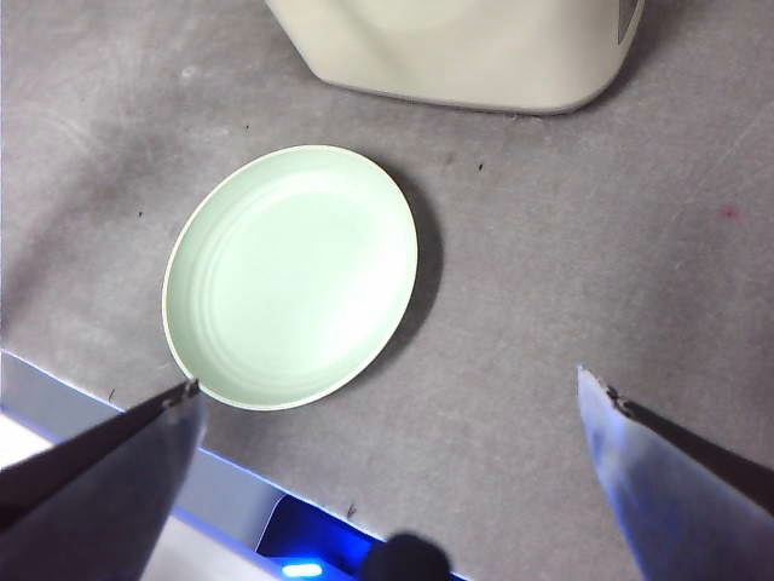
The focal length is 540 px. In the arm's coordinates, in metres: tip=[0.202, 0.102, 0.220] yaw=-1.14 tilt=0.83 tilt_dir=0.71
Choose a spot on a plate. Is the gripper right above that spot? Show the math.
Plate: pixel (288, 279)
Spot straight below the gripper: (496, 476)
Error right in the image ≈ -0.140 m
Error up in the image ≈ 0.136 m
Image right, in the arm's axes = (cos(yaw), sin(yaw)) = (cos(-1.14), sin(-1.14)) = (0.418, -0.909)
Image up, in the arm's axes = (-sin(yaw), cos(yaw)) = (0.909, 0.418)
Move = error right * image right + error up * image up = -0.140 * (0.418, -0.909) + 0.136 * (0.909, 0.418) = (0.065, 0.184) m
New position = tip + move = (0.202, 0.102) + (0.065, 0.184) = (0.267, 0.286) m
Distance to move = sqrt(0.065^2 + 0.184^2) = 0.195 m
Lined up (within 0.02 m)? 0.195 >= 0.02, so no
